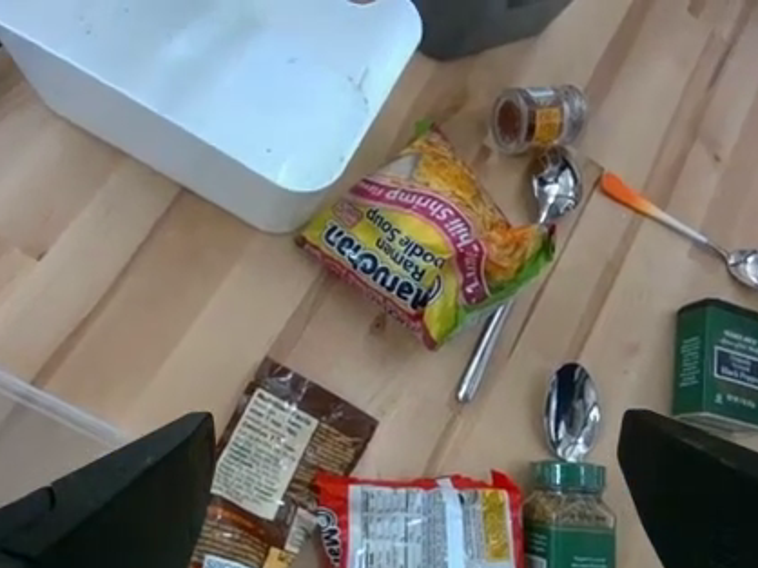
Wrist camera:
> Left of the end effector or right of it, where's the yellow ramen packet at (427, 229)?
right
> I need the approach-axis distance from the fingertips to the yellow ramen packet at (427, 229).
8.7 in
